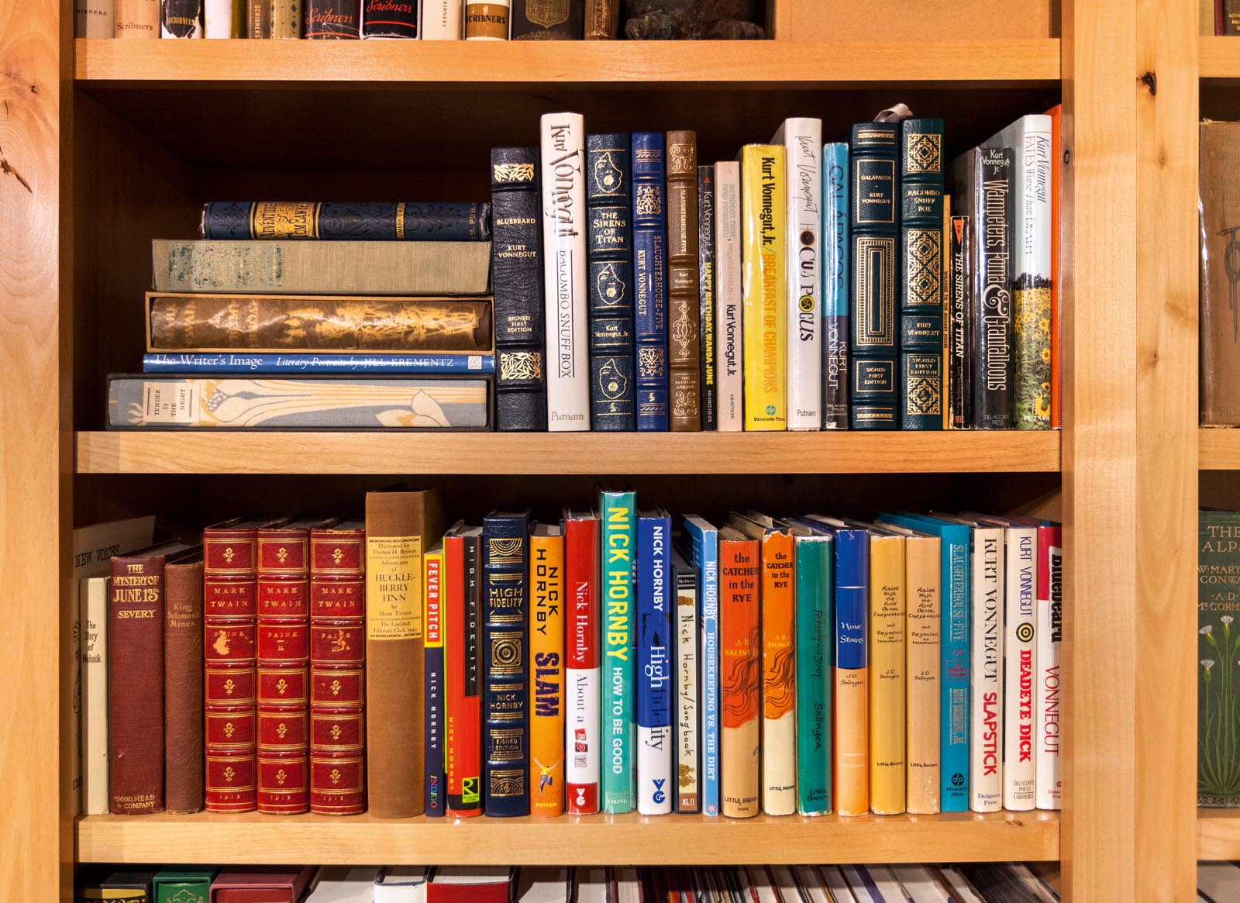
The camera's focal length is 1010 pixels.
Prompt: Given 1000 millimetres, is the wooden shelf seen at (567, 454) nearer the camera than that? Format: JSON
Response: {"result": true}

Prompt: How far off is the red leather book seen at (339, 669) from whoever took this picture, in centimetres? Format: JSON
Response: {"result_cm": 74.6}

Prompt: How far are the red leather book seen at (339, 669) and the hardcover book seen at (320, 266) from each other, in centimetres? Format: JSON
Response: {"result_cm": 30.3}

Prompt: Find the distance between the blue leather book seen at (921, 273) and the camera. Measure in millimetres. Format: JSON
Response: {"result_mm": 737}

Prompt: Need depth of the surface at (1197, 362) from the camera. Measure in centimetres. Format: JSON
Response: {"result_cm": 72.2}

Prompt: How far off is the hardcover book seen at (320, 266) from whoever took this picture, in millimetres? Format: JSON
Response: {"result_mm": 764}

